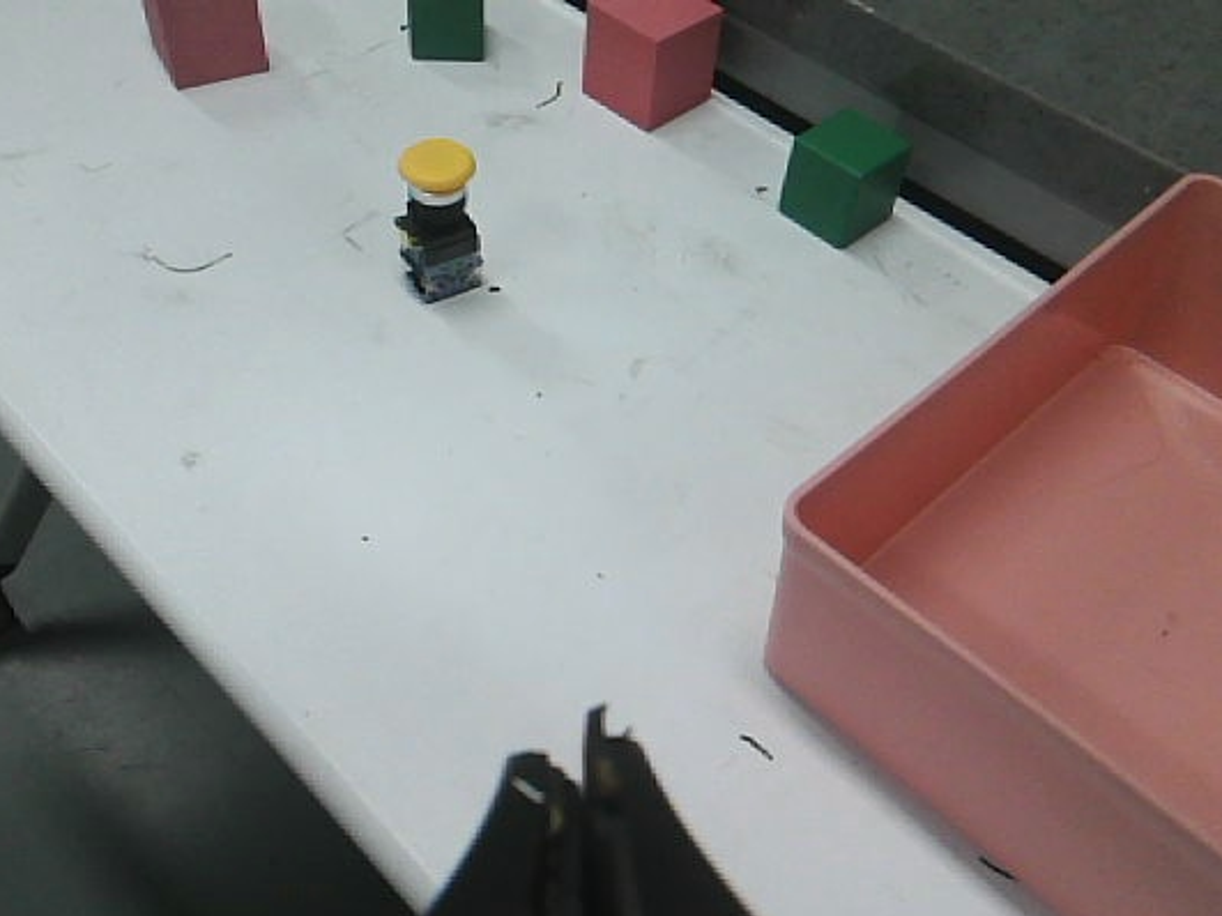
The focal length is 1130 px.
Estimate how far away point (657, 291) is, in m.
0.625
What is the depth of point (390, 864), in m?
0.429
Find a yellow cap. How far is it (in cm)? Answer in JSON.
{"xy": [438, 166], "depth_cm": 56.0}
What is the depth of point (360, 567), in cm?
50.3
